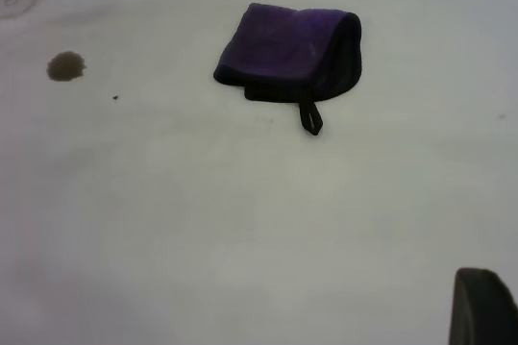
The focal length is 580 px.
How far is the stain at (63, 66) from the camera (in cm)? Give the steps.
Actual size ≈ 3.7 cm
Edges: (47, 66), (85, 66)
Apparent size = 85 - 47 = 38 px
Distance from the camera = focal length · actual size / apparent size = 580 · 3.7 / 38 = 56.5 cm
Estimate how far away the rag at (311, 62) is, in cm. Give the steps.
Actual size ≈ 13.8 cm
Edges: (240, 22), (354, 86)
Apparent size = √((354 - 240)² + (86 - 22)²) = 131 px
Distance from the camera = focal length · actual size / apparent size = 580 · 13.8 / 131 = 61.1 cm
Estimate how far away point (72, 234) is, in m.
0.496
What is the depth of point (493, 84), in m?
0.571
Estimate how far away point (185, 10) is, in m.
0.622
